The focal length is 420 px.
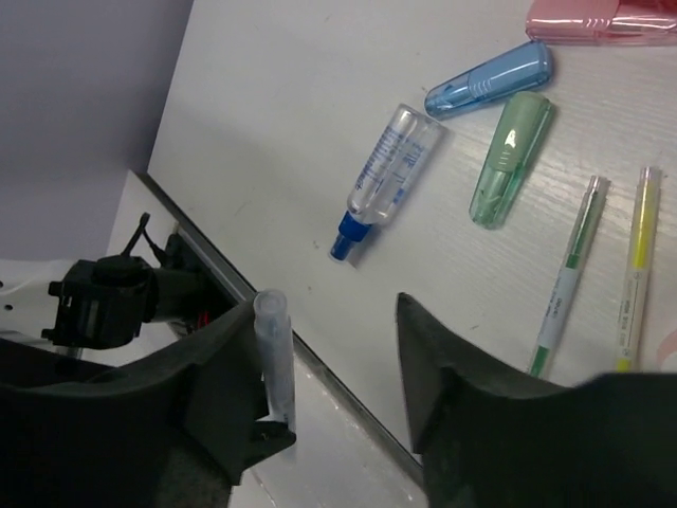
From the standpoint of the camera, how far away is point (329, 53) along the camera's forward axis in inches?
14.98

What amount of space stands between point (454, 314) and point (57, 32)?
1.971 feet

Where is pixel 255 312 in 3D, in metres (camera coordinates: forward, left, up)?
(0.124, 0.027, -0.018)

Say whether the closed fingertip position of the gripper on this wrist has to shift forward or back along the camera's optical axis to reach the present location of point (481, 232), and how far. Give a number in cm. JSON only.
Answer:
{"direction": "forward", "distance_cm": 12.5}

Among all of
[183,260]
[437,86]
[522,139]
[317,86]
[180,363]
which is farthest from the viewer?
[183,260]

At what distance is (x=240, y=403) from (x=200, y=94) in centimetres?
52.3

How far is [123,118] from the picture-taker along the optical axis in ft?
2.033

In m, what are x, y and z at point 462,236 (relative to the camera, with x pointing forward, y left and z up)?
(0.283, -0.078, 0.010)

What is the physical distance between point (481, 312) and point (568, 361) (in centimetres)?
5.7

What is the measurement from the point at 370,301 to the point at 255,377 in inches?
8.47

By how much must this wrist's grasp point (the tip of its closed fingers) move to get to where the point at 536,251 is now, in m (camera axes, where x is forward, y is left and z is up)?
(0.101, -0.120, 0.019)

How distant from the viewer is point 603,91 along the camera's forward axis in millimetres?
230

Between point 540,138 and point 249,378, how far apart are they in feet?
0.731

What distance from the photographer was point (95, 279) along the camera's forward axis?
0.377 metres

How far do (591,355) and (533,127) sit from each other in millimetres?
134

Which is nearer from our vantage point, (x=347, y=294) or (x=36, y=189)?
(x=347, y=294)

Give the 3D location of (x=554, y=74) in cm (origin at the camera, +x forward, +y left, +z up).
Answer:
(24.8, -12.5, 10.6)

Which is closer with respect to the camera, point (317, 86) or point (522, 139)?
point (522, 139)

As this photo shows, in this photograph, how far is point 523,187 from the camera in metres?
0.257

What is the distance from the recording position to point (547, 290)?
9.64 inches

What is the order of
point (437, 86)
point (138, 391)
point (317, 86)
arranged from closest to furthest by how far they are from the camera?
point (138, 391) < point (437, 86) < point (317, 86)

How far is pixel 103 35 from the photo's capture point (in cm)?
55.6

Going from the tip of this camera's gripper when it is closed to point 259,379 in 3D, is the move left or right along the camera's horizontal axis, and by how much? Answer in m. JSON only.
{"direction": "left", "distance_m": 0.021}

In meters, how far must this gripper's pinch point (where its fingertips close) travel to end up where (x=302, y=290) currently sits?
0.243

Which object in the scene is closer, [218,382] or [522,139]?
[218,382]

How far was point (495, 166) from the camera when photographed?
0.844 feet

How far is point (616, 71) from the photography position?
0.743 feet
